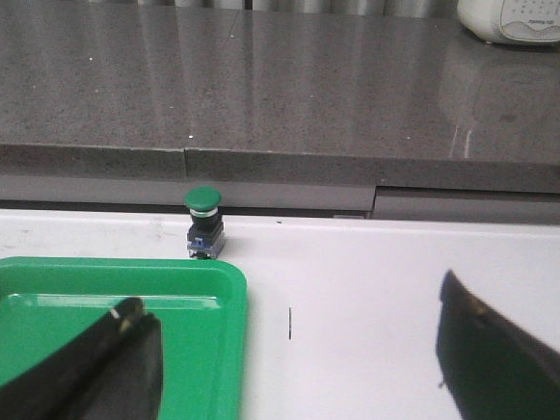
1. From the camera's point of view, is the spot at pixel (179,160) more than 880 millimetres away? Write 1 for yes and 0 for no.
0
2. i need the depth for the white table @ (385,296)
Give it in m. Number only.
0.484
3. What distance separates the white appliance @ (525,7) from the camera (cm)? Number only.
79.6
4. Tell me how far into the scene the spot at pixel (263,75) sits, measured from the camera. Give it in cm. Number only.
71.7
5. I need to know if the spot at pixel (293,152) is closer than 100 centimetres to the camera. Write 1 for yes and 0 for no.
1
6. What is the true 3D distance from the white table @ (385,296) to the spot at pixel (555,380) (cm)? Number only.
41.9
